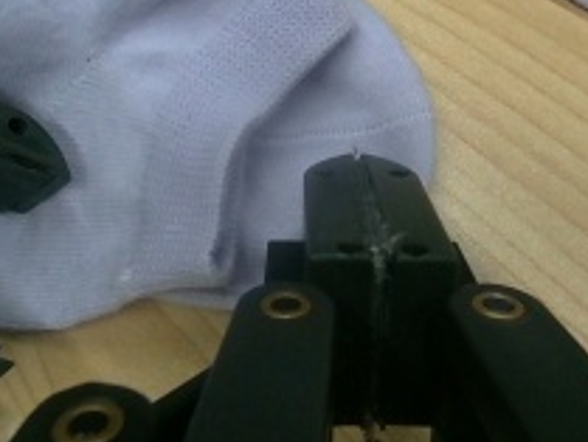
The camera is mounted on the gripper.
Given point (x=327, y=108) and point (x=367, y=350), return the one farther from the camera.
point (x=327, y=108)
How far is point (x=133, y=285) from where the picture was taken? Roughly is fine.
about 10 cm
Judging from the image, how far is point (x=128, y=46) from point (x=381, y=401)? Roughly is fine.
about 7 cm
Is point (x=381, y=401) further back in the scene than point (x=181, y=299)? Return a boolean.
false
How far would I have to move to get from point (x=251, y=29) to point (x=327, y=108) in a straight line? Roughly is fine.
about 2 cm
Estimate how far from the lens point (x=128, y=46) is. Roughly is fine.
about 10 cm
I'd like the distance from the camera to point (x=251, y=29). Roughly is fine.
about 10 cm
